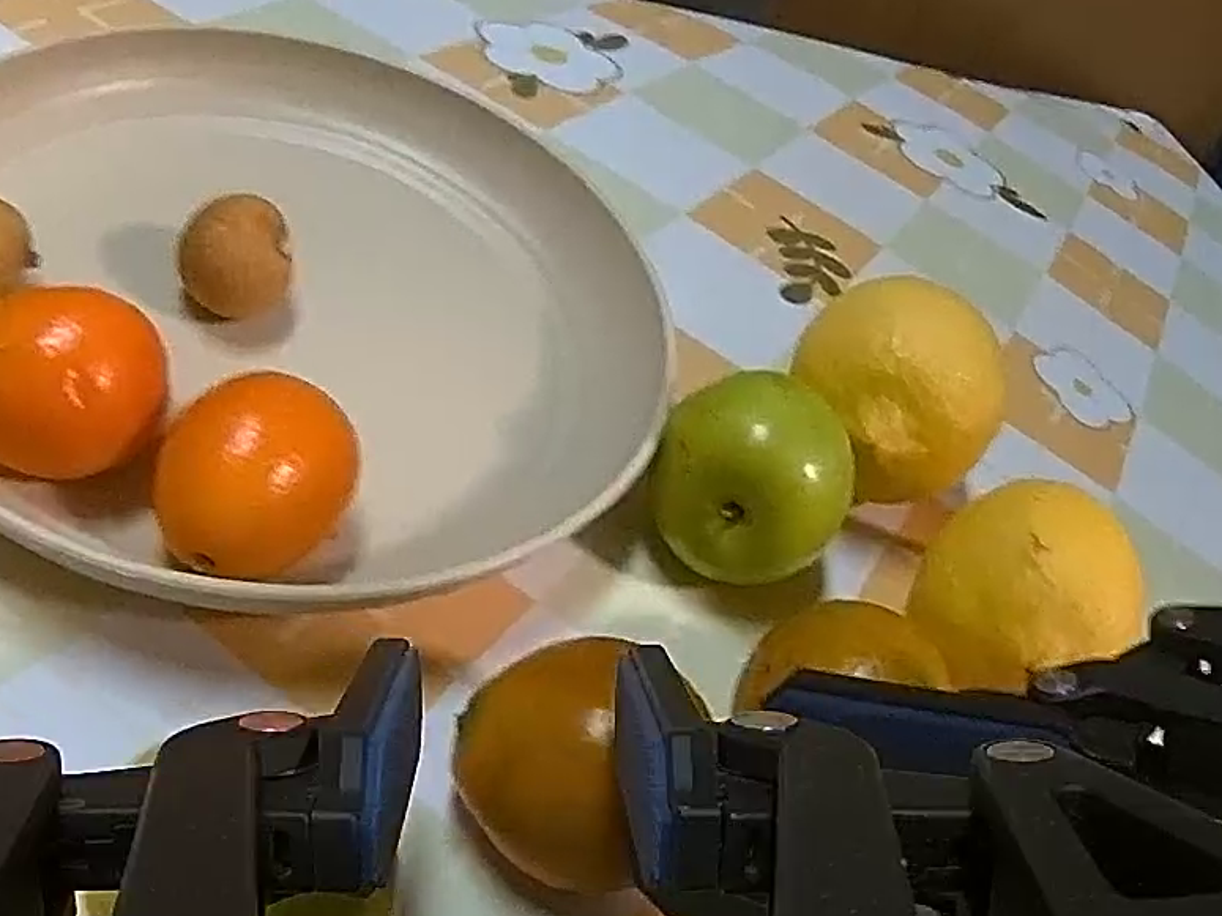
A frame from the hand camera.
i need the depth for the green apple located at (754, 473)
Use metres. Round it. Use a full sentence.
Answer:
The range from the camera to the green apple located at (754, 473) is 0.24 metres.
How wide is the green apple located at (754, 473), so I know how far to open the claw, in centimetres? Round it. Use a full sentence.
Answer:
The true width of the green apple located at (754, 473) is 4 centimetres.
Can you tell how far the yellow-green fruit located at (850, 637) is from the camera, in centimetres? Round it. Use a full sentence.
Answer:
The yellow-green fruit located at (850, 637) appears at a camera distance of 21 centimetres.
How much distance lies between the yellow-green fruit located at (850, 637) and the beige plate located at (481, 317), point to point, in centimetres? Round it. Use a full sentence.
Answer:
As the crow flies, the yellow-green fruit located at (850, 637) to the beige plate located at (481, 317) is 13 centimetres.
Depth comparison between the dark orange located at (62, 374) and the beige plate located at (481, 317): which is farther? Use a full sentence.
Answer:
Comparing how far the dark orange located at (62, 374) and the beige plate located at (481, 317) are from the camera, the farther is the beige plate.
